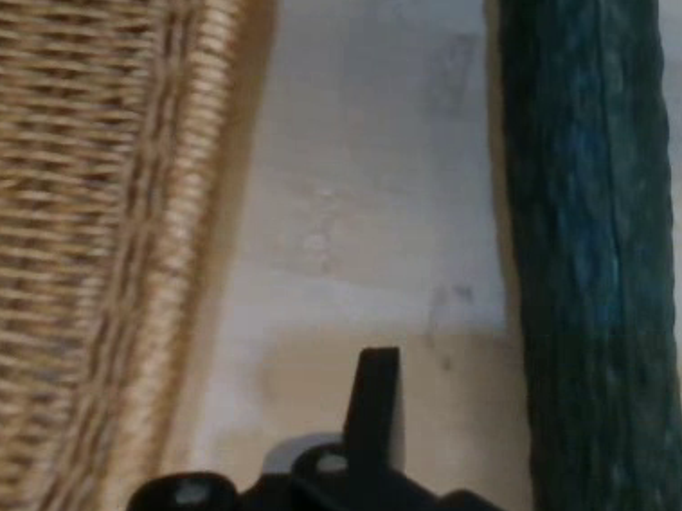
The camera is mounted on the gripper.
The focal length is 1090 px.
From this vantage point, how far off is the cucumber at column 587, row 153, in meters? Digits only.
0.24
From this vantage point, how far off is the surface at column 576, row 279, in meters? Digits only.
0.24
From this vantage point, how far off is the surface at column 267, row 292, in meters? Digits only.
0.29
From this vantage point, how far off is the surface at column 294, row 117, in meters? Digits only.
0.30
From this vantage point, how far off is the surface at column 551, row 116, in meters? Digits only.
0.25
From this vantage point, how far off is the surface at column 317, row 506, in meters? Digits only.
0.12
